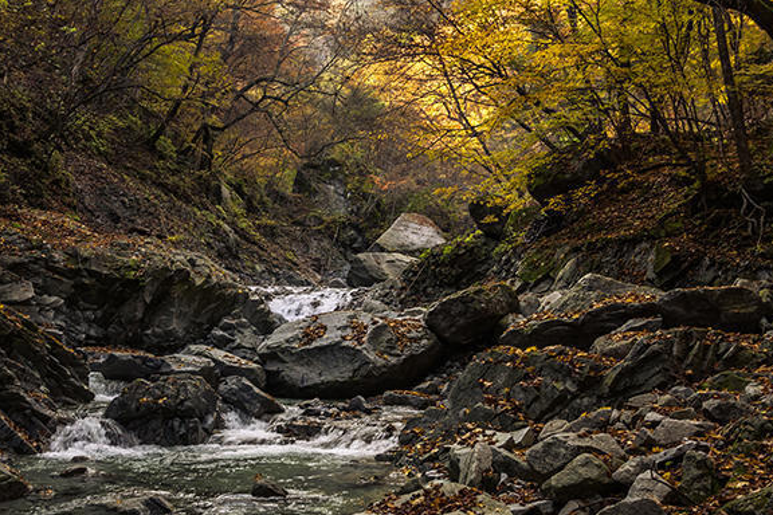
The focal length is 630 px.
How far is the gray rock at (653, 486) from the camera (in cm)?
428.1
